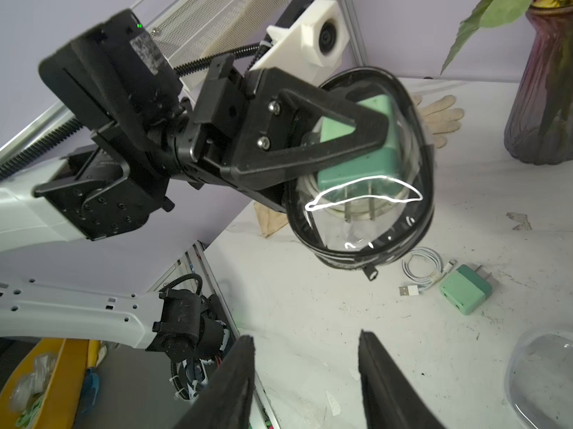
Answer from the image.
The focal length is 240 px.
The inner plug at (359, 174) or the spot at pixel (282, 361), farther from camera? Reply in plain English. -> The spot at pixel (282, 361) is the more distant one.
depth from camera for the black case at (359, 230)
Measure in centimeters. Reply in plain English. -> Roughly 11.6 centimetres.
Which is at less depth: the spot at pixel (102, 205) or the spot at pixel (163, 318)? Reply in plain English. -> The spot at pixel (102, 205) is nearer.
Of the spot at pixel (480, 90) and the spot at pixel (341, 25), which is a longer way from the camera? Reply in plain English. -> I think the spot at pixel (480, 90).
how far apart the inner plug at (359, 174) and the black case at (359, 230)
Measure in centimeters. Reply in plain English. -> About 2.5 centimetres.
